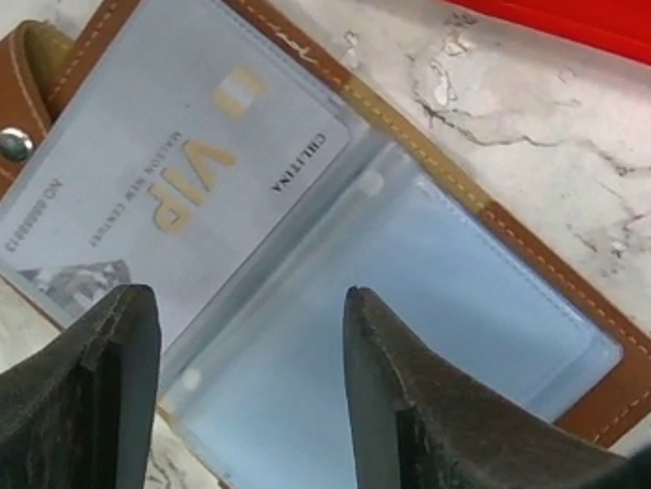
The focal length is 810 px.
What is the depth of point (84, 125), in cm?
19.6
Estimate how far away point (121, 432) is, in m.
0.119
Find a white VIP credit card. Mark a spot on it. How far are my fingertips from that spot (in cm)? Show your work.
Where the fingertips would meet: pixel (247, 306), depth ≈ 14.9 cm
White VIP credit card: pixel (186, 151), depth ≈ 19.3 cm
Forward = object depth − fingertip depth = 19.3 − 14.9 = 4.4 cm
Right of the fingertips ≈ -1.6 cm
Down from the fingertips ≈ -3.1 cm
Total distance = √(forward² + right² + down²) = √(4.4² + (-1.6)² + (-3.1)²) = 5.6 cm
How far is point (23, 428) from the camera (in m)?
0.083
